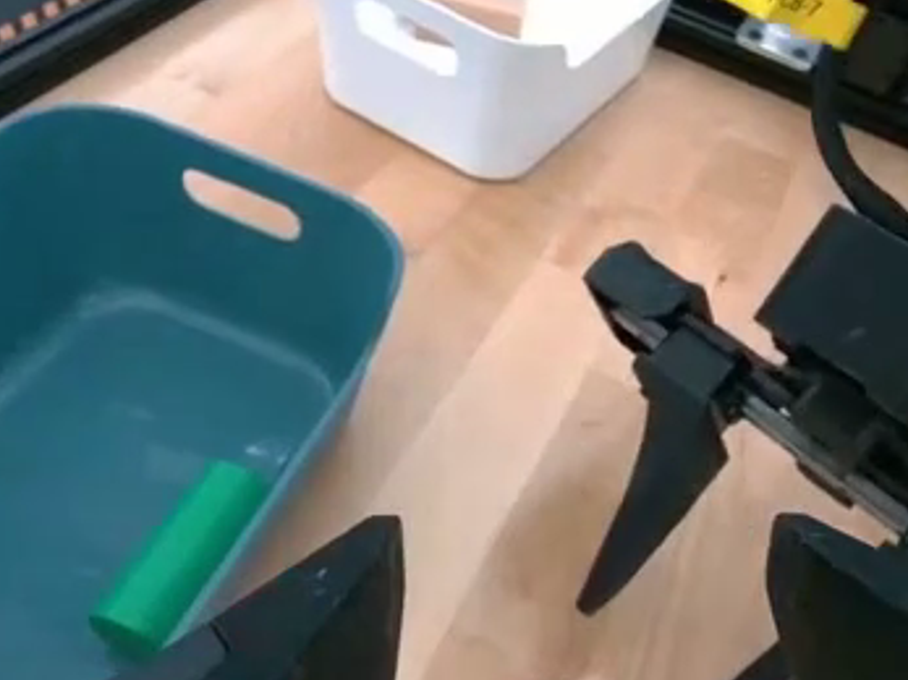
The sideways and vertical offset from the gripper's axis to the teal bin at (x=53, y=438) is 0.17 meters left and 0.05 meters down.
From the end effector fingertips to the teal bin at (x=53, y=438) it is 0.25 meters.
